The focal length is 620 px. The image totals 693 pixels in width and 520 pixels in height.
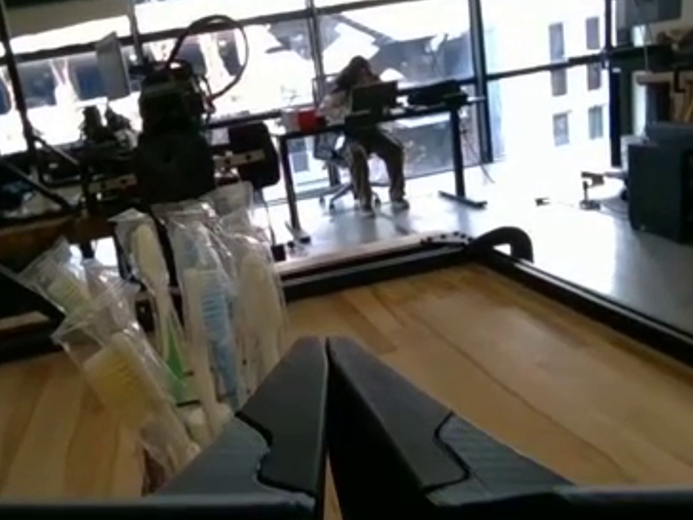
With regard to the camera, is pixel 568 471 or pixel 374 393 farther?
pixel 568 471

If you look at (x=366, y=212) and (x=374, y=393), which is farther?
(x=366, y=212)

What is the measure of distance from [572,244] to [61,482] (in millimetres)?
3237

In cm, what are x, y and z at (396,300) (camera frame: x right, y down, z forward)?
(5.5, 4.5, 72.3)

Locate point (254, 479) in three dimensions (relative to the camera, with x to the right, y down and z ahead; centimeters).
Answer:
(-0.9, 2.1, 6.0)

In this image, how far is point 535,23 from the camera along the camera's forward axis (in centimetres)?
477.6

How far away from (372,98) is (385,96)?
0.318 feet

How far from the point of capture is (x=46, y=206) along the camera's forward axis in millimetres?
1813

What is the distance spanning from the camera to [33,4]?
4022 millimetres

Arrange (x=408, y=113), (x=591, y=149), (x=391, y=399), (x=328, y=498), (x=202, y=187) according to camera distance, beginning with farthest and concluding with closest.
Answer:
(x=591, y=149) > (x=408, y=113) > (x=202, y=187) > (x=328, y=498) > (x=391, y=399)

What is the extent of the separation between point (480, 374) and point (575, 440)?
11.5cm

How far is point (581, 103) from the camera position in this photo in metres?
4.83

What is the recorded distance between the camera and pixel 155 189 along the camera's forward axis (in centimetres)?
53.4

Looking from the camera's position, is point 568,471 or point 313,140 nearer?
point 568,471

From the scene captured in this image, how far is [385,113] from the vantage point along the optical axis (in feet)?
14.19

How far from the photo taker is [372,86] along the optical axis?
14.110ft

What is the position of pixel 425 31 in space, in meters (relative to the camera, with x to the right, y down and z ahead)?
(0.568, -1.683, 4.673)

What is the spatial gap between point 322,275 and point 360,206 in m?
3.79

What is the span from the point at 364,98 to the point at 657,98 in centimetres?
175.0

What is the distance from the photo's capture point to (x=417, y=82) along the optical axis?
4.73 metres

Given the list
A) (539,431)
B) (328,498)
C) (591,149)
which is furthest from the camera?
(591,149)

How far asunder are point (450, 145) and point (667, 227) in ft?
5.91

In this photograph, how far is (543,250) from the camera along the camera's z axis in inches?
131.83
